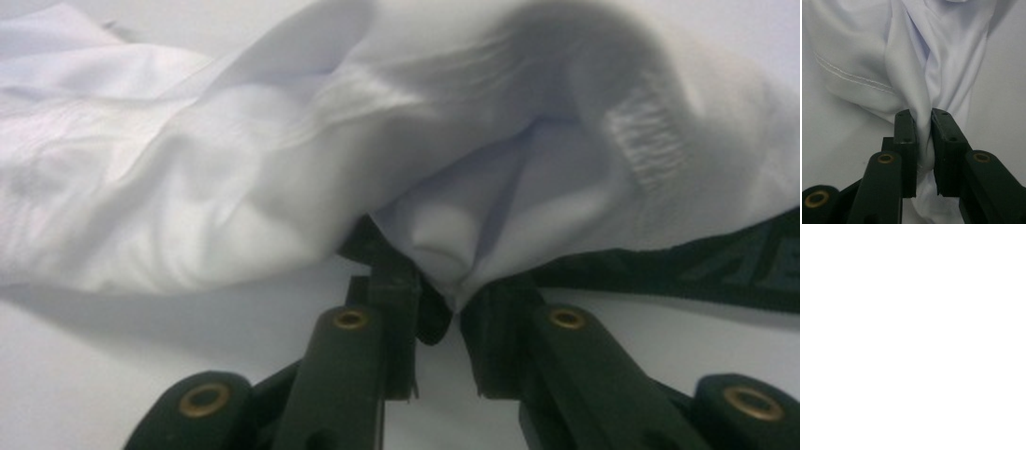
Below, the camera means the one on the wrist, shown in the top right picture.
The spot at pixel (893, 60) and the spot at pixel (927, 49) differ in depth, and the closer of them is the spot at pixel (893, 60).
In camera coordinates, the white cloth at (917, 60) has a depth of 4.3 in.
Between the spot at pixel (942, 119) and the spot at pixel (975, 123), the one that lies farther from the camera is the spot at pixel (975, 123).
